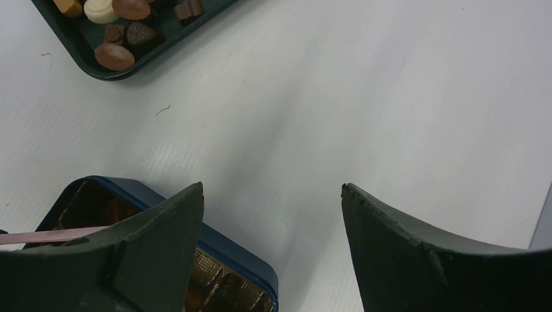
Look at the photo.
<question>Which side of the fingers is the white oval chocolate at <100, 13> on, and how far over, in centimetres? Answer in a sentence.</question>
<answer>To be in line with the white oval chocolate at <100, 13>, the fingertips should slide 17.0 cm left.</answer>
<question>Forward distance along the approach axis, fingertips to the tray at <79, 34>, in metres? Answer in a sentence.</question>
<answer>The tray at <79, 34> lies ahead of the gripper tips, along the gripper axis, by 0.192 m.</answer>
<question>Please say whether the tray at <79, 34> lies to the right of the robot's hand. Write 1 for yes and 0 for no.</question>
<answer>0</answer>
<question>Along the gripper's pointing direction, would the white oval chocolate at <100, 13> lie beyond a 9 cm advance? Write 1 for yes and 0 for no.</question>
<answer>1</answer>
